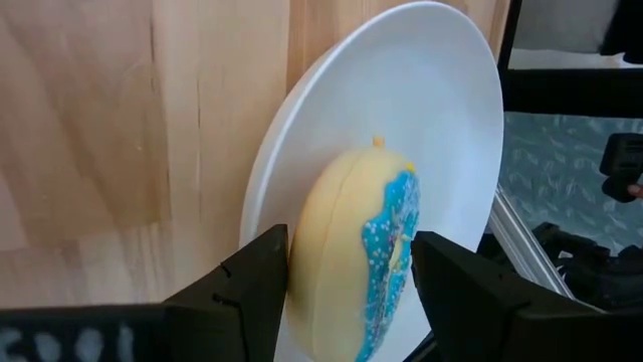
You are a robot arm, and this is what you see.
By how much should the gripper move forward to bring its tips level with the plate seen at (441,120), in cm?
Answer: 9.5 centimeters from the fingertips.
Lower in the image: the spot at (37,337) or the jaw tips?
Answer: In the image, the spot at (37,337) appears lower than the jaw tips.
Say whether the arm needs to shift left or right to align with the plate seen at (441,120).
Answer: I'm going with right.
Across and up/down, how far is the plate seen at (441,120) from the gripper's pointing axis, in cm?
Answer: The gripper should go 5.8 centimeters right and 2.6 centimeters up.
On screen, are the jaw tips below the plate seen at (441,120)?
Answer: Yes.
